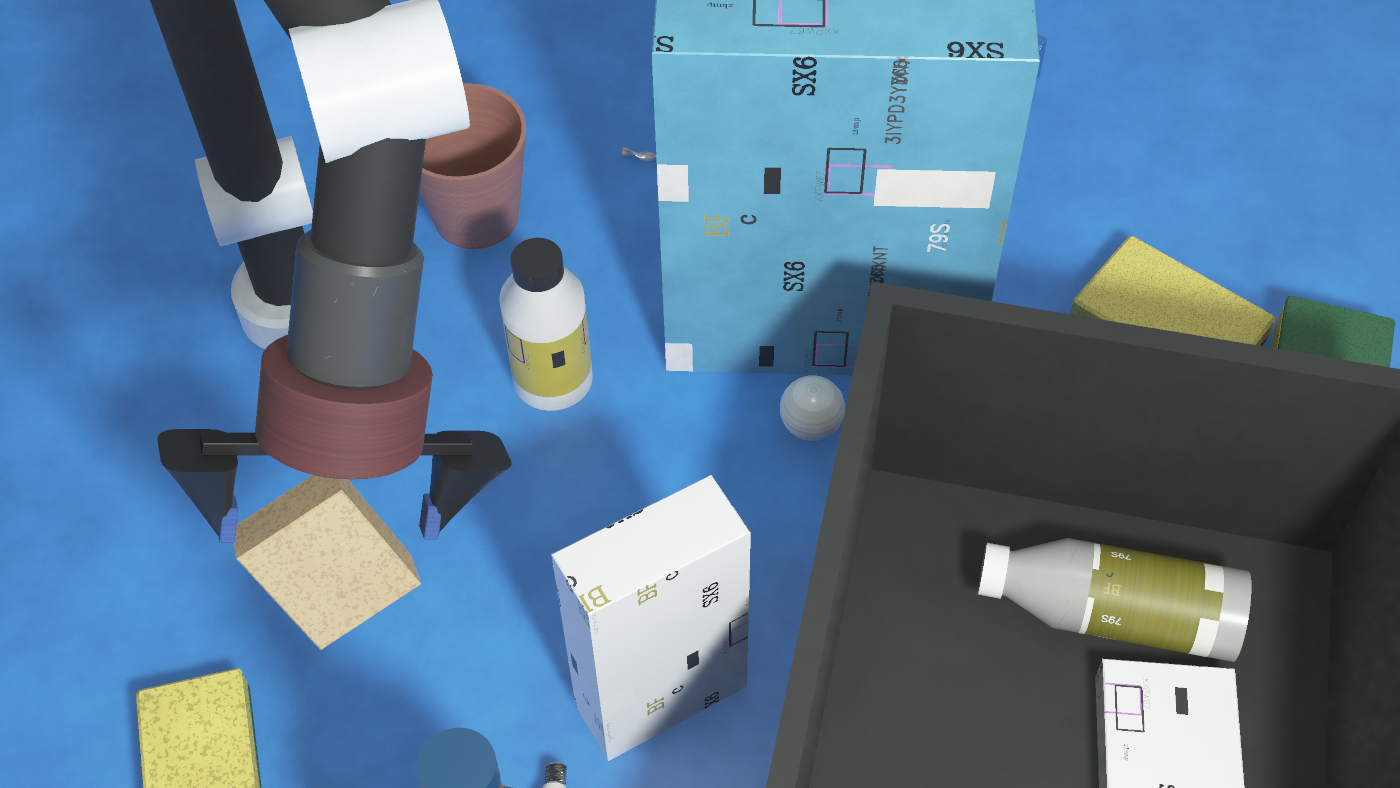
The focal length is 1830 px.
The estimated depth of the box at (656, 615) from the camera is 90.5 cm.
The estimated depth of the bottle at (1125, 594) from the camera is 100.9 cm.
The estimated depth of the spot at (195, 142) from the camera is 127.1 cm.
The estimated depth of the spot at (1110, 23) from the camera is 132.6 cm.
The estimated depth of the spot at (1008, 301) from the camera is 118.6 cm.
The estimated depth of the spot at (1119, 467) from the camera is 105.4 cm.
